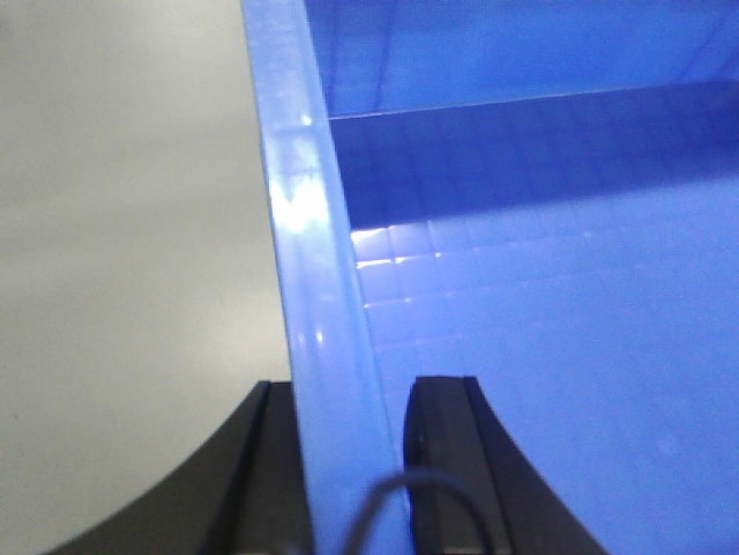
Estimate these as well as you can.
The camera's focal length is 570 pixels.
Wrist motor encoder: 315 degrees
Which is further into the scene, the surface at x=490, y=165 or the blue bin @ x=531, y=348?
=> surface at x=490, y=165
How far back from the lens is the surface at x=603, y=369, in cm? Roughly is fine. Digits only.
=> 27
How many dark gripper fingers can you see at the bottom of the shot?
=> Two
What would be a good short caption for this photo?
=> Gripper at a blue bin's edge
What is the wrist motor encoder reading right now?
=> 315 degrees
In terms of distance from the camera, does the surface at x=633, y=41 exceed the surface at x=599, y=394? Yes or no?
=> yes
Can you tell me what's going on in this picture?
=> A gripper's two black fingers are positioned on either side of the rim of a shiny blue plastic container, with a plain greyish surface to the left.
